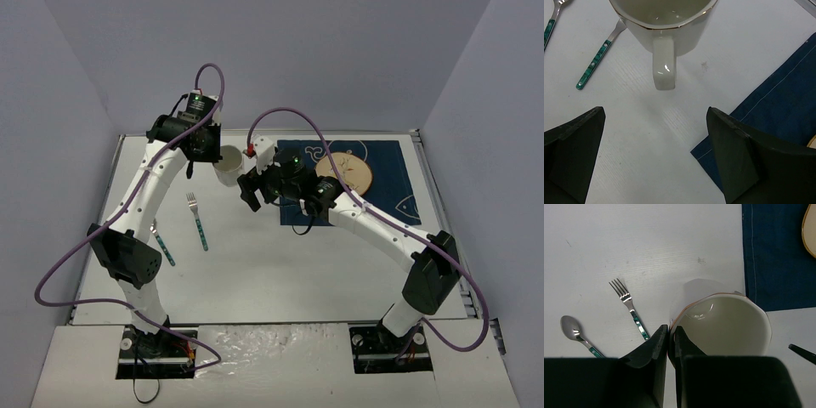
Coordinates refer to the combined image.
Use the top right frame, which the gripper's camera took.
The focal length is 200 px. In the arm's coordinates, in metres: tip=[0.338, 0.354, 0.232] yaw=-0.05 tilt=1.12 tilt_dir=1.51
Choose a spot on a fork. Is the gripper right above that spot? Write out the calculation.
Fork: pixel (598, 59)
Spot straight below the gripper: (655, 126)
Gap right in the picture ≈ -0.112 m
Gap up in the picture ≈ 0.131 m
Picture right, in the arm's axes = (cos(yaw), sin(yaw)) = (cos(-0.05), sin(-0.05)) = (0.999, -0.050)
Picture up, in the arm's axes = (-sin(yaw), cos(yaw)) = (0.050, 0.999)
Move = gap right × picture right + gap up × picture up = -0.112 × (0.999, -0.050) + 0.131 × (0.050, 0.999) = (-0.105, 0.136) m
New position = tip + move = (0.338, 0.354) + (-0.105, 0.136) = (0.233, 0.490) m
Length of the move = √((-0.105)² + 0.136²) = 0.172 m
Lined up (within 0.02 m)? 0.172 ≥ 0.02, so no
